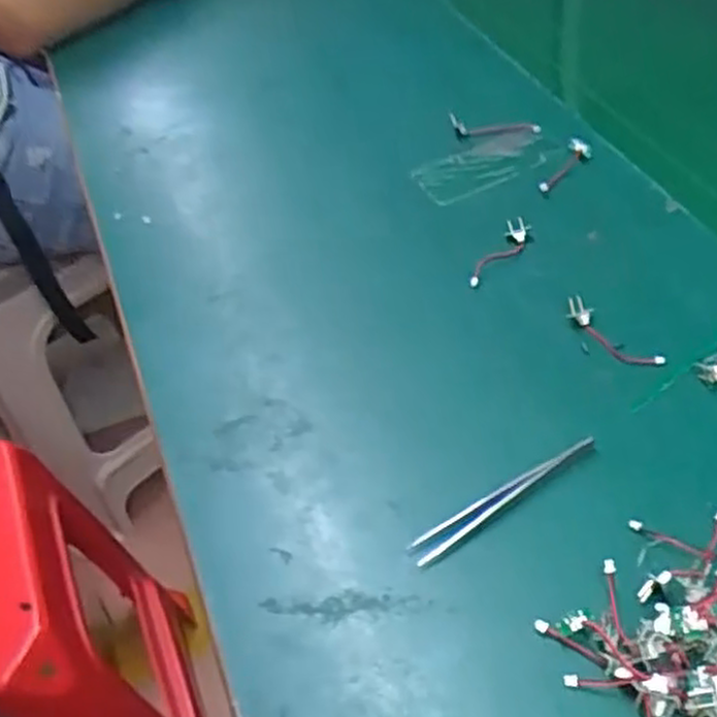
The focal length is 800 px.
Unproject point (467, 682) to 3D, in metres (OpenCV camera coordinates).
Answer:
(0.044, 0.130, 0.310)

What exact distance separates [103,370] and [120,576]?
642 millimetres

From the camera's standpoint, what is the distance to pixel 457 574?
1.132ft

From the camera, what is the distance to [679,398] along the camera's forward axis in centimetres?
39.9

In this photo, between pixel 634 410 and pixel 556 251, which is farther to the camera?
pixel 556 251

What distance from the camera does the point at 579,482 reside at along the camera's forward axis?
371 mm

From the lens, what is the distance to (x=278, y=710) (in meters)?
0.32

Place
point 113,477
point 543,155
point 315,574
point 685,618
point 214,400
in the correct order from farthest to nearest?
point 113,477 → point 543,155 → point 214,400 → point 315,574 → point 685,618

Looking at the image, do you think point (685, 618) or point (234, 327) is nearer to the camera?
point (685, 618)

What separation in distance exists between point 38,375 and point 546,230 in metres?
0.94

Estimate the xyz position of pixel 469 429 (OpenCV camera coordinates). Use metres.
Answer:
(0.057, 0.037, 0.402)

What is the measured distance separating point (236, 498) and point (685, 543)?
0.697ft

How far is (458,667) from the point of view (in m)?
0.32

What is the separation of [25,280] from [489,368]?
0.84 m

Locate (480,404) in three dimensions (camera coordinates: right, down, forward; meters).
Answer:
(0.064, 0.025, 0.413)

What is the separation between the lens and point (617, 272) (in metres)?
0.47

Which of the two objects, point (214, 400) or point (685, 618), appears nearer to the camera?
point (685, 618)

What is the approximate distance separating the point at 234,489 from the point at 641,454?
20.1 cm

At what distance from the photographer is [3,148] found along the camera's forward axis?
3.713 ft

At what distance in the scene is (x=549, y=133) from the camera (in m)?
0.59

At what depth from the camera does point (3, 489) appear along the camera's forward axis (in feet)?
2.69

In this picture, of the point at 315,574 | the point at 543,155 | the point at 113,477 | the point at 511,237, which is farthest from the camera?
the point at 113,477

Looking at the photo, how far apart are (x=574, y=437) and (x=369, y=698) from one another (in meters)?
0.16
